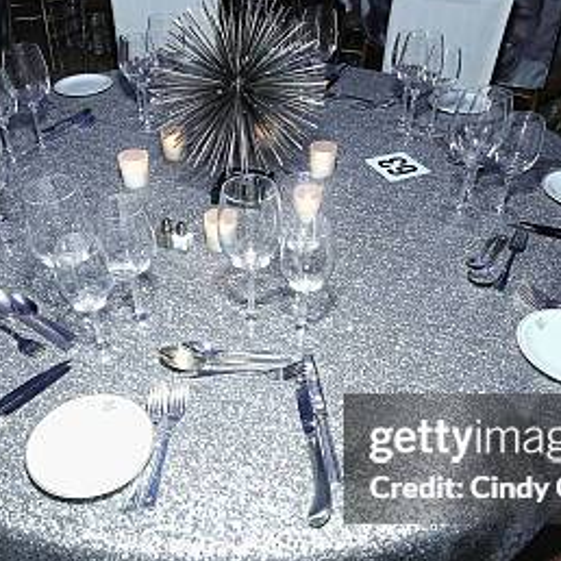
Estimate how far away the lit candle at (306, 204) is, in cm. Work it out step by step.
Endpoints: (309, 181), (309, 222)
Actual size ≈ 8.3 cm
Apparent size = 222 − 181 = 41 px
Focal length ≈ 680 px
Depth = focal length × actual size / apparent size = 680 × 8.3 / 41 = 137.7 cm
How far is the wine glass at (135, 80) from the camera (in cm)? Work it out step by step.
Endpoints: (133, 33), (143, 130)
Actual size ≈ 27.4 cm
Apparent size = √((143 − 133)² + (130 − 33)²) = 98 px
Depth = focal length × actual size / apparent size = 680 × 27.4 / 98 = 190.1 cm
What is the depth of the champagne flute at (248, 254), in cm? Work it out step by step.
Endpoints: (248, 170), (248, 337)
Actual size ≈ 29.8 cm
Apparent size = 337 − 170 = 167 px
Depth = focal length × actual size / apparent size = 680 × 29.8 / 167 = 121.3 cm
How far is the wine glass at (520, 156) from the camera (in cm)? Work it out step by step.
Endpoints: (540, 115), (497, 213)
Actual size ≈ 23.0 cm
Apparent size = √((540 − 497)² + (213 − 115)²) = 107 px
Depth = focal length × actual size / apparent size = 680 × 23.0 / 107 = 146.2 cm
